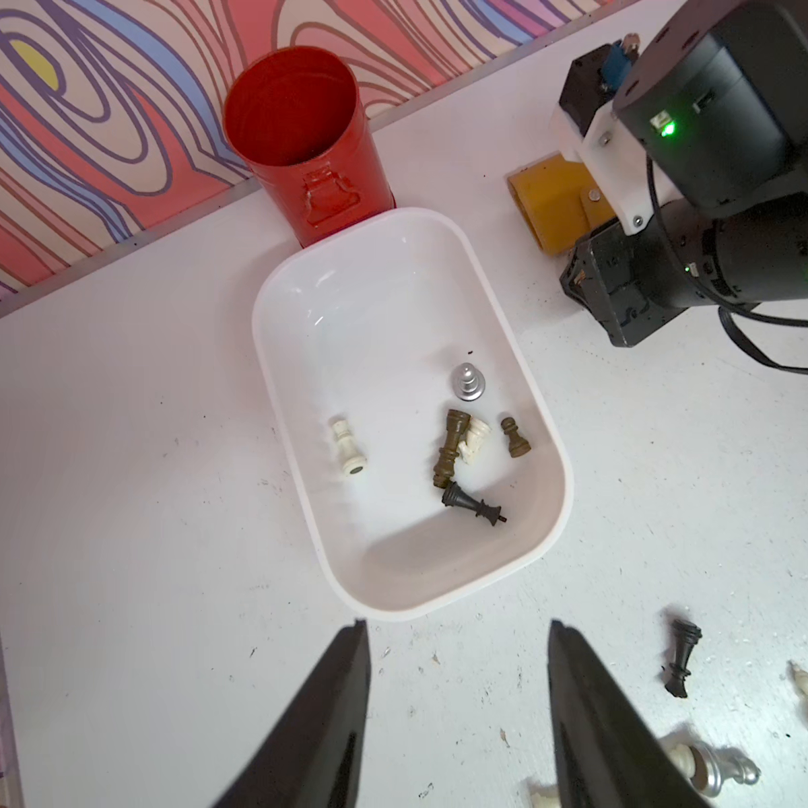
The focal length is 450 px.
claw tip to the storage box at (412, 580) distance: 238 mm
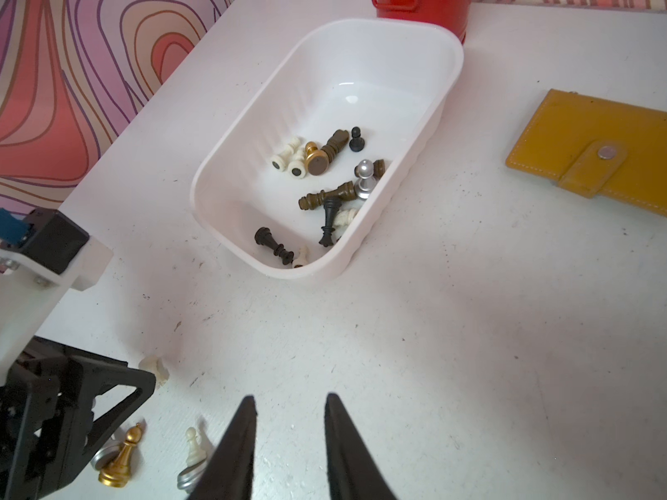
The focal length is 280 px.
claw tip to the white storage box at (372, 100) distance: 320 mm
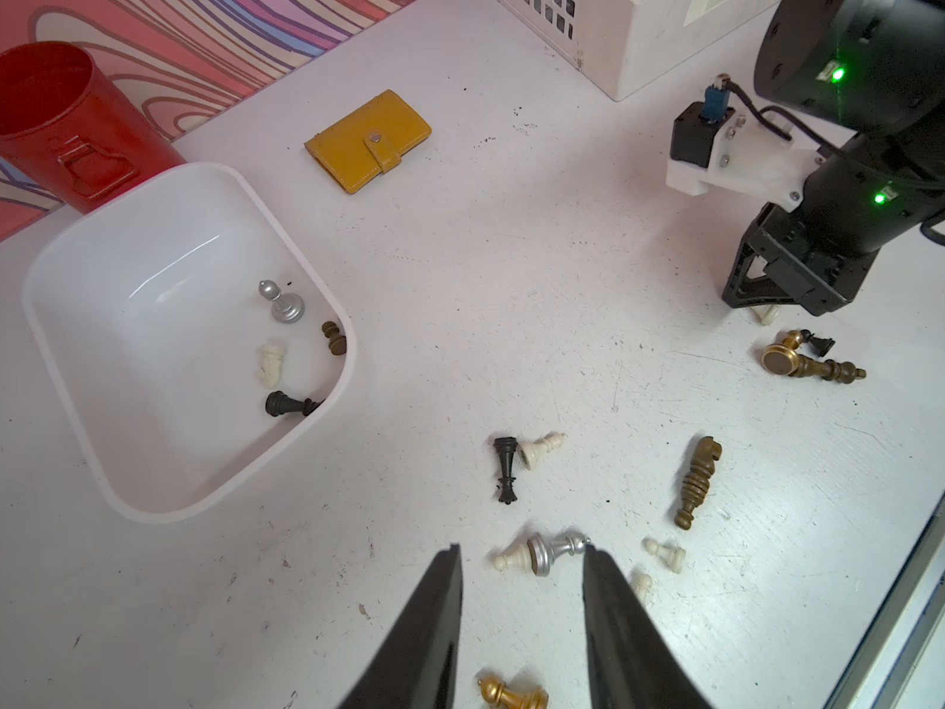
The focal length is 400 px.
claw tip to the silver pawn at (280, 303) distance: 313 mm
